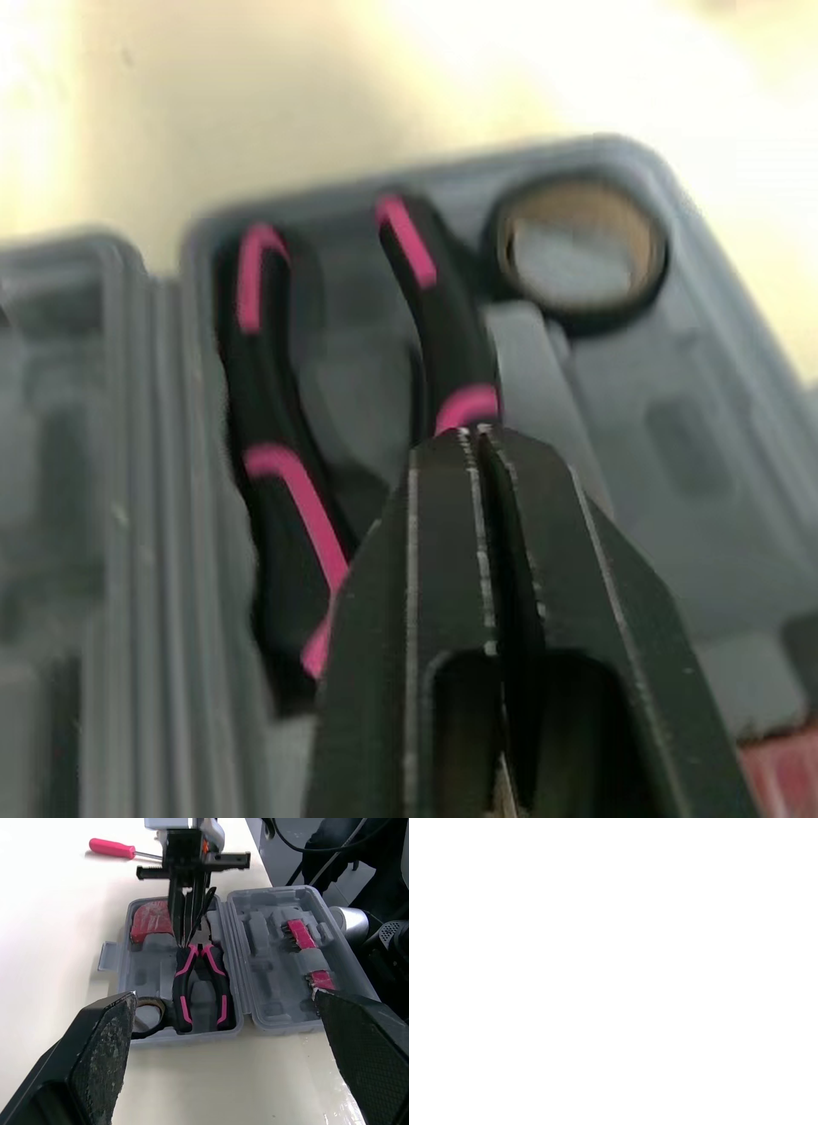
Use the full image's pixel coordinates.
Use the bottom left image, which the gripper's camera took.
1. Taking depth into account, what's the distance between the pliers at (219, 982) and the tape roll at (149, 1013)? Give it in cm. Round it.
About 7 cm
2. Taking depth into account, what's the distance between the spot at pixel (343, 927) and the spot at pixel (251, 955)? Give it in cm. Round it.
About 21 cm
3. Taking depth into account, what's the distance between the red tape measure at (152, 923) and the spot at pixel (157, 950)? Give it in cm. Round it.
About 4 cm
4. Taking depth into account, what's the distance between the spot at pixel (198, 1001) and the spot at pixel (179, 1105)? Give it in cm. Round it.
About 9 cm
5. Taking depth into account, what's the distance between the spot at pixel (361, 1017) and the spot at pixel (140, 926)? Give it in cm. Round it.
About 26 cm
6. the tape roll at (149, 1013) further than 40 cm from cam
No
